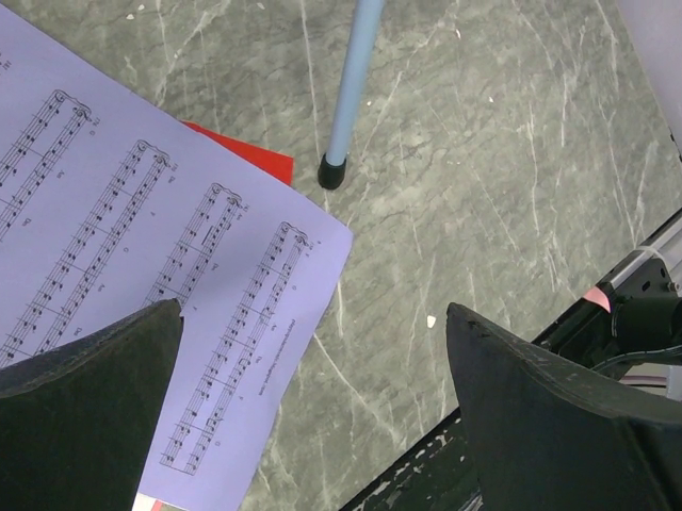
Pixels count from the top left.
[request] What margin of depth does pixel x=465, y=246 have over pixel x=254, y=471? Tell me briefly.
[reply] 10.5 centimeters farther.
[request] Hey, which is nearer the camera, pixel x=232, y=104 or pixel x=404, y=152? Tell me briefly.
[reply] Pixel x=232, y=104.
[request] What is the depth value of pixel x=256, y=108? Tell me briefly.
[reply] Somewhere near 32.8 centimeters.
[request] how about pixel x=117, y=379, is it farther than 20 centimeters from the camera
Yes or no?
[reply] No.
[request] depth from camera for pixel x=634, y=138
Tell me briefly.
[reply] Close to 52.9 centimeters.
[request] Could you work out the distance between pixel x=634, y=138 and pixel x=256, y=108? Tell me briefly.
[reply] About 44.5 centimeters.
